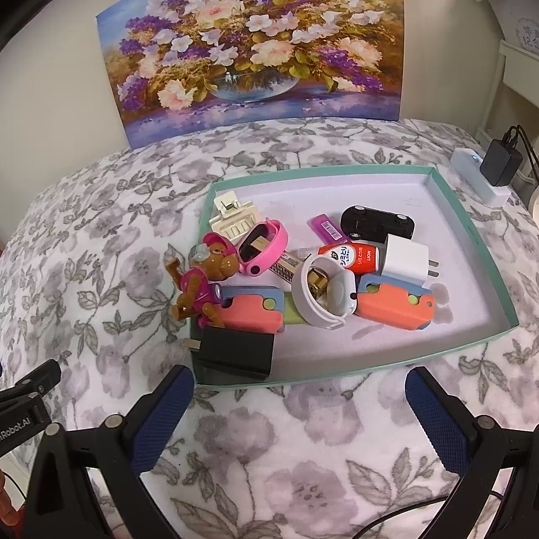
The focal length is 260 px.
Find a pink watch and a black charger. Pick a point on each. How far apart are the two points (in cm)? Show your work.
Pink watch: at (254, 263), depth ≈ 21.4 cm
Black charger: at (494, 163), depth ≈ 24.8 cm
Difference across the image ≈ 35.6 cm
Depth difference = 24.8 - 21.4 = 3.4 cm
Straight-line distance = sqrt(difference across the image^2 + depth difference^2) = sqrt(35.6^2 + 3.4^2) = 35.8 cm
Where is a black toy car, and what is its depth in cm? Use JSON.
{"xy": [360, 223], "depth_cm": 24.7}
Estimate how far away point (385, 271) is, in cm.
21.8
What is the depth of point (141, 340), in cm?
22.2
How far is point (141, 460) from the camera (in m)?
0.06
